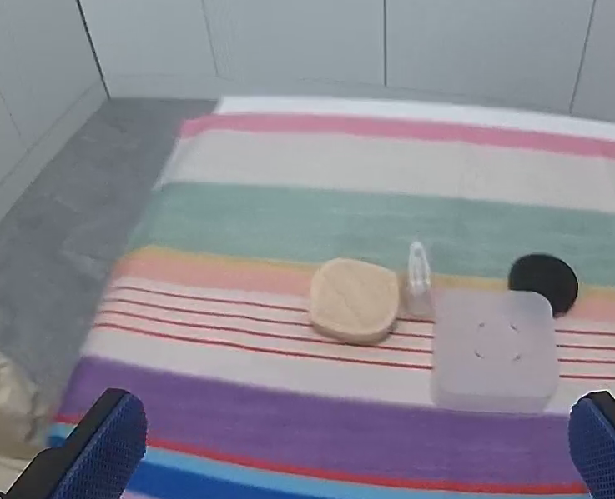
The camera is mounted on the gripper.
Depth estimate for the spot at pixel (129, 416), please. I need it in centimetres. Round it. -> Roughly 10 centimetres.
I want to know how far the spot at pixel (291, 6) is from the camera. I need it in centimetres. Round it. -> Roughly 114 centimetres.
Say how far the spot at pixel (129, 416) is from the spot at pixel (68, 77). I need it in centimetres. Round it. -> Roughly 150 centimetres.
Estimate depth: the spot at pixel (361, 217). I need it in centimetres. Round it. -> Roughly 42 centimetres.
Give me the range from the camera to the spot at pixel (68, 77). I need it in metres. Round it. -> Roughly 1.33 metres.
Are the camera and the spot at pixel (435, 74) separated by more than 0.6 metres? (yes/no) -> Yes.
